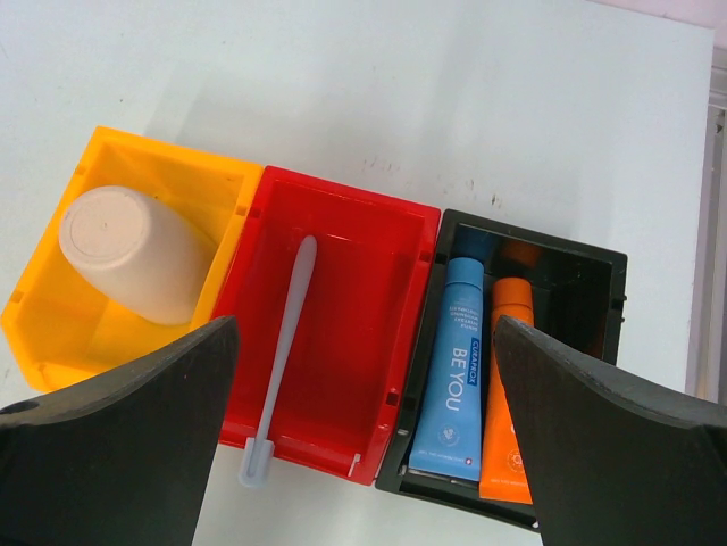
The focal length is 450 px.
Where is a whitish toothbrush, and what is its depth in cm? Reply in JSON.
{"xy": [284, 341], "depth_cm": 30.9}
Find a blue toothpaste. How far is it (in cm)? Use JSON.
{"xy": [454, 375], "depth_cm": 29.4}
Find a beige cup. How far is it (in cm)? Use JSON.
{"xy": [131, 250], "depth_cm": 24.8}
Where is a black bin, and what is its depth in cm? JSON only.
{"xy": [568, 256], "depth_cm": 28.8}
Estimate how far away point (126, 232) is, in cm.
25.0
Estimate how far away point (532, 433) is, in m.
0.12
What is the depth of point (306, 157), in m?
0.39
